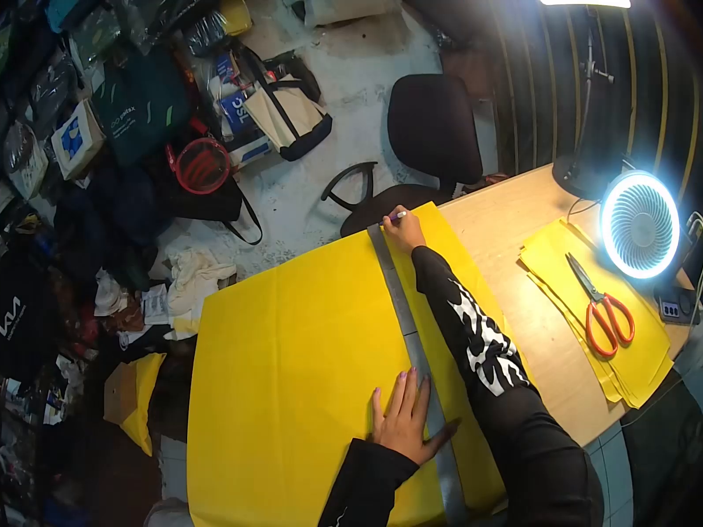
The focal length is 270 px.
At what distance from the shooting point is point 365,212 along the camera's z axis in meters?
1.229

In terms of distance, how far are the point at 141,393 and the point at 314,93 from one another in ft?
5.212

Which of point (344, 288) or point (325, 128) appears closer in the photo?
point (344, 288)

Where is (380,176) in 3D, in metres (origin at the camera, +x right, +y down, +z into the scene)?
(0.145, -0.420, 1.254)

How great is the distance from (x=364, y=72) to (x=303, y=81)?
263 mm

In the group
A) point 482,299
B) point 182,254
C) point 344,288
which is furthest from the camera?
point 182,254

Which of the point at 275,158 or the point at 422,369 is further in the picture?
the point at 275,158

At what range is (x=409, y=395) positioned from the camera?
0.362 metres

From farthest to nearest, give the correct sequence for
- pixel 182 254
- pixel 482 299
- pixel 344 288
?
pixel 182 254
pixel 344 288
pixel 482 299

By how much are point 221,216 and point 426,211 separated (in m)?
0.942

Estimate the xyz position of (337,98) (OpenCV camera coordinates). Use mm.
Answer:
(-44, -676, 959)

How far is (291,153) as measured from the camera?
35.64 inches

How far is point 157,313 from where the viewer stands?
1.266 m

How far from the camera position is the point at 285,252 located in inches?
59.83

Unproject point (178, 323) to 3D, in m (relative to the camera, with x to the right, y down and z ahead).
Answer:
(-0.962, 0.334, 1.263)

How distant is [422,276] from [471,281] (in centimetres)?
9.6

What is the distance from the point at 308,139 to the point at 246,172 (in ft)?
1.216

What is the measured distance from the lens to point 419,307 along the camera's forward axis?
0.464m

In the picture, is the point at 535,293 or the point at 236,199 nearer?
the point at 535,293

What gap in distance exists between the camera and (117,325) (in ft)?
3.809

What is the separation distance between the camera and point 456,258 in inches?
19.57

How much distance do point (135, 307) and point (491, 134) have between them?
88.55 inches

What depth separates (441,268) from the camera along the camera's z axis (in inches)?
16.85
